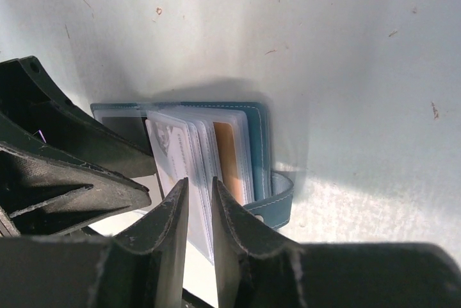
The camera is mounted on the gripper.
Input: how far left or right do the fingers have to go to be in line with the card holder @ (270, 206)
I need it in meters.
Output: right by 0.036 meters
